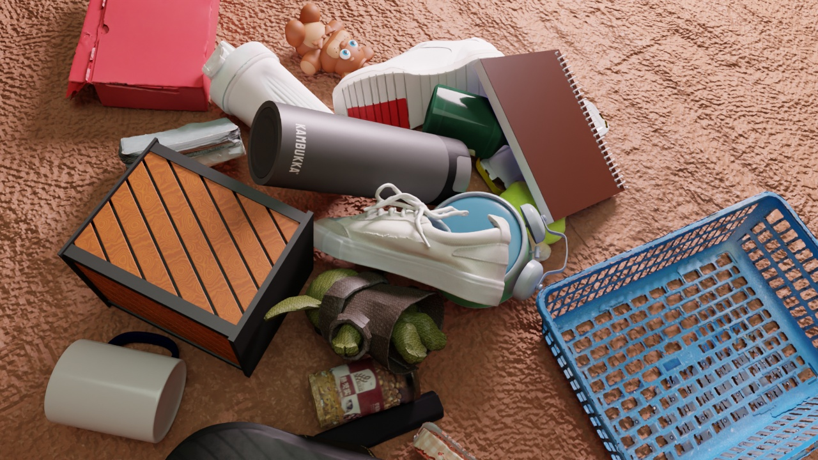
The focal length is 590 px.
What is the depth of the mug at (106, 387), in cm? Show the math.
Edge pixels: (46, 387), (184, 387)
Actual size across the line of sight ≈ 13.4 cm
Size in pixels = 184 - 46 = 138 px
Distance from the camera = focal length * actual size / size in pixels = 590 * 13.4 / 138 = 57.3 cm
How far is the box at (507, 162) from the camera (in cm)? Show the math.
Edge pixels: (483, 180), (600, 114)
Actual size across the line of sight ≈ 18.3 cm
Size in pixels = sqrt((600 - 483)^2 + (180 - 114)^2) = 134 px
Distance from the camera = focal length * actual size / size in pixels = 590 * 18.3 / 134 = 80.6 cm
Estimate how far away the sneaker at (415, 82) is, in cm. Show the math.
Edge pixels: (336, 113), (494, 45)
Actual size across the line of sight ≈ 22.9 cm
Size in pixels = sqrt((494 - 336)^2 + (113 - 45)^2) = 172 px
Distance from the camera = focal length * actual size / size in pixels = 590 * 22.9 / 172 = 78.6 cm
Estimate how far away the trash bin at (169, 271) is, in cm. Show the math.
Edge pixels: (80, 224), (280, 326)
Actual size across the line of sight ≈ 22.6 cm
Size in pixels = sqrt((280 - 80)^2 + (326 - 224)^2) = 225 px
Distance from the camera = focal length * actual size / size in pixels = 590 * 22.6 / 225 = 59.3 cm
